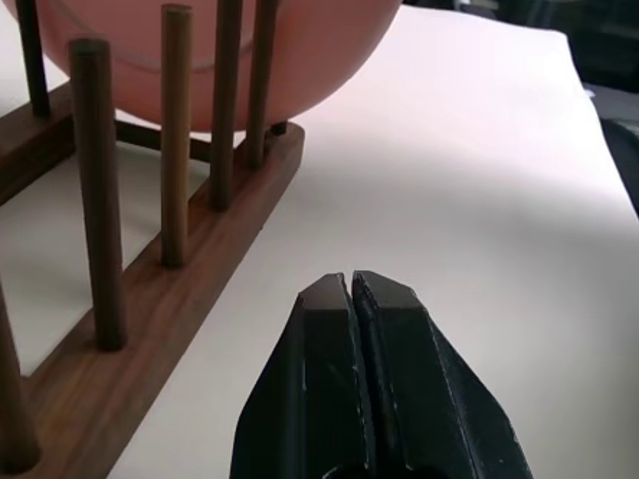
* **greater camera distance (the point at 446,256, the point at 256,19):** the point at 446,256
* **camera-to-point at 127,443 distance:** 5.7 in
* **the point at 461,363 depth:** 2.9 in
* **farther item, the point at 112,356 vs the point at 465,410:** the point at 112,356
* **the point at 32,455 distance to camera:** 4.6 in
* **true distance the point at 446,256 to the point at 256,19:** 4.8 in
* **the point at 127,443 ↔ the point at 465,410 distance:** 4.3 in
